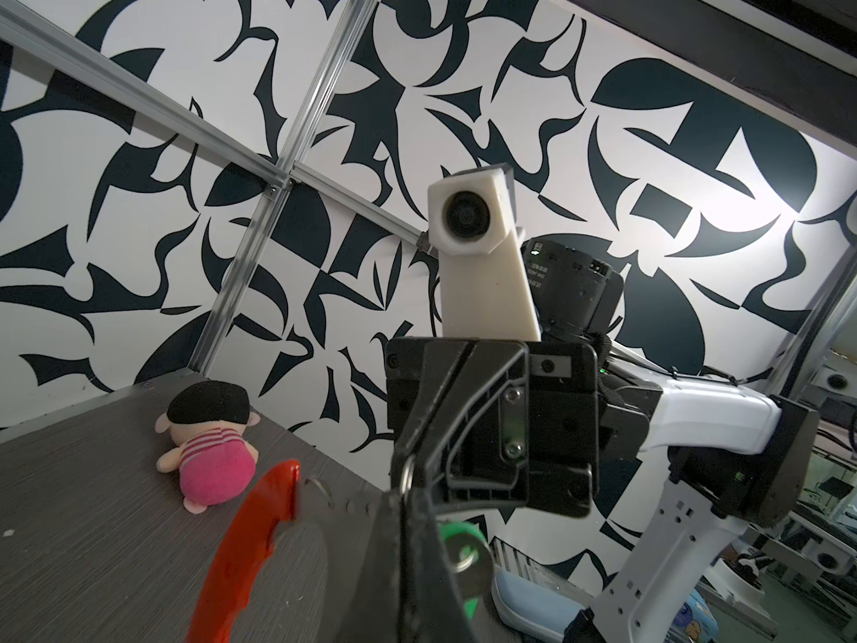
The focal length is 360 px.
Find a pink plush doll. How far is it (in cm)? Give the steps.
Position in the image: (208, 416)
Edges: (182, 392), (235, 496)
Size in pixels = √((235 − 182)² + (496 − 392)²) = 117 px
True size ≈ 16.9 cm
Distance = focal length × true size / size in pixels = 360 × 16.9 / 117 = 52.0 cm
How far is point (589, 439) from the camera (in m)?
0.152
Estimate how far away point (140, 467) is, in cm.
48.3
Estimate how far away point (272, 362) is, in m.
0.794
